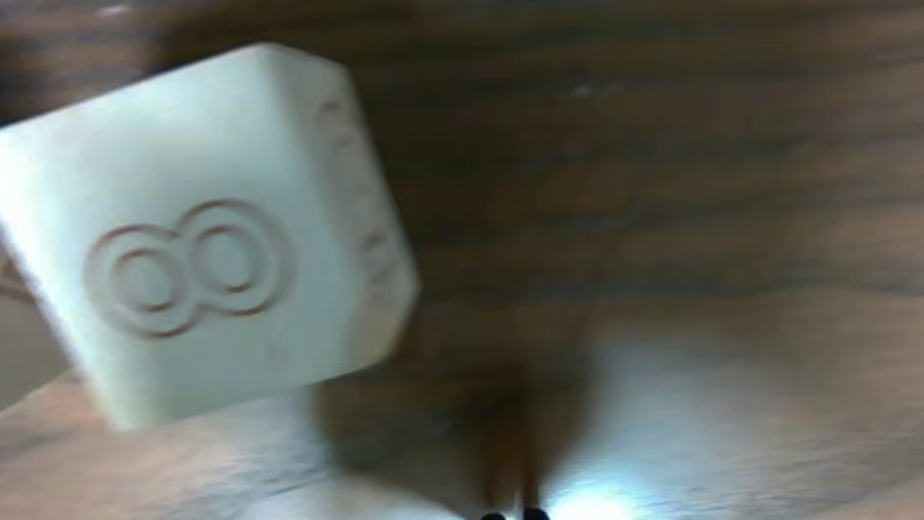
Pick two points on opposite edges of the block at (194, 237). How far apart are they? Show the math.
Actual size ≈ 3.0 cm
Opposite edges: (143, 83), (248, 399)
Size in pixels = √((248 − 143)² + (399 − 83)²) = 333 px
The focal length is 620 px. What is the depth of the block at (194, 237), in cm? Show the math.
Depth = focal length × actual size ÷ size in pixels = 620 × 3.0 ÷ 333 = 5.6 cm
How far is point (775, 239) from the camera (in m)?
0.086
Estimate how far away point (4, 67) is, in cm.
7.9
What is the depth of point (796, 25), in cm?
7.7
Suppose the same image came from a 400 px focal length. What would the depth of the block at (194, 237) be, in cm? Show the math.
Depth = focal length × actual size ÷ size in pixels = 400 × 3.0 ÷ 333 = 3.6 cm
